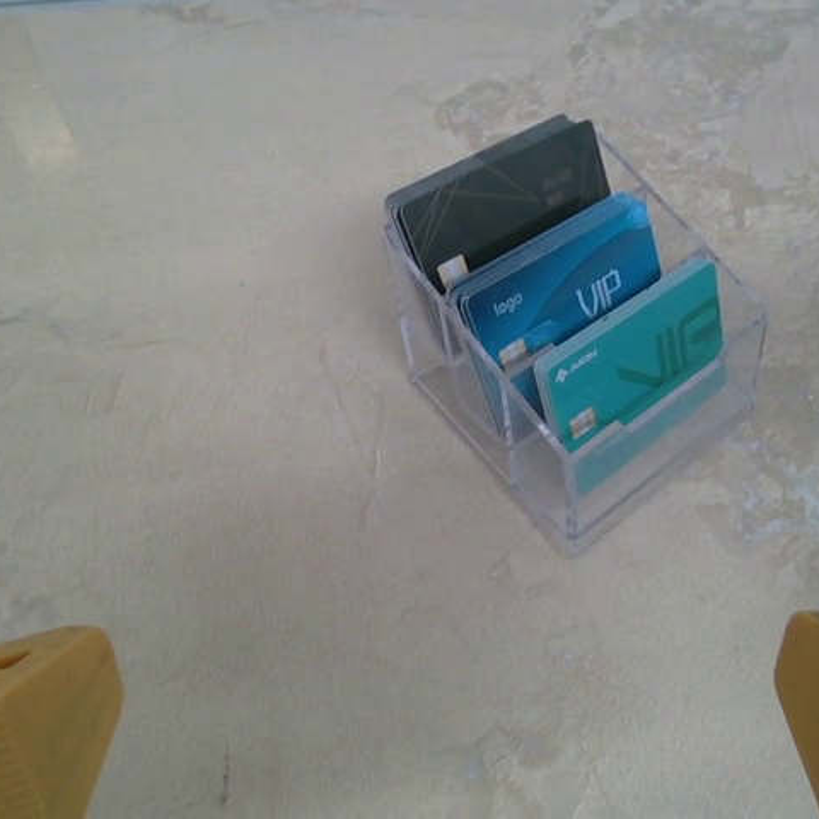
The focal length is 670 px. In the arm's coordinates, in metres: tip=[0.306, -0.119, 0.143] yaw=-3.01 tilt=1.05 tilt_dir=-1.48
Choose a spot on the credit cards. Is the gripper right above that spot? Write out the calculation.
Credit cards: at (579, 325)
Going straight down, the gripper lands at: (412, 756)
Gap right in the picture ~ 0.055 m
Gap up in the picture ~ 0.134 m
Picture right, in the arm's axes = (cos(yaw), sin(yaw)) = (cos(-3.01), sin(-3.01)) = (-0.991, -0.131)
Picture up, in the arm's axes = (-sin(yaw), cos(yaw)) = (0.131, -0.991)
Move = gap right * picture right + gap up * picture up = 0.055 * (-0.991, -0.131) + 0.134 * (0.131, -0.991) = (-0.037, -0.140) m
Goal = tip + move = (0.306, -0.119) + (-0.037, -0.140) = (0.269, -0.259) m
Length of the move = sqrt((-0.037)**2 + (-0.140)**2) = 0.145 m
Lined up (within 0.02 m)? 0.145 >= 0.02, so no
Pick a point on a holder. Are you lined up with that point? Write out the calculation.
Holder: at (620, 466)
Going straight down, the gripper lands at: (412, 756)
Gap right in the picture ~ 0.073 m
Gap up in the picture ~ 0.093 m
Picture right, in the arm's axes = (cos(yaw), sin(yaw)) = (cos(-3.01), sin(-3.01)) = (-0.991, -0.131)
Picture up, in the arm's axes = (-sin(yaw), cos(yaw)) = (0.131, -0.991)
Move = gap right * picture right + gap up * picture up = 0.073 * (-0.991, -0.131) + 0.093 * (0.131, -0.991) = (-0.060, -0.102) m
Goal = tip + move = (0.306, -0.119) + (-0.060, -0.102) = (0.246, -0.221) m
Length of the move = sqrt((-0.060)**2 + (-0.102)**2) = 0.118 m
Lined up (within 0.02 m)? 0.118 >= 0.02, so no
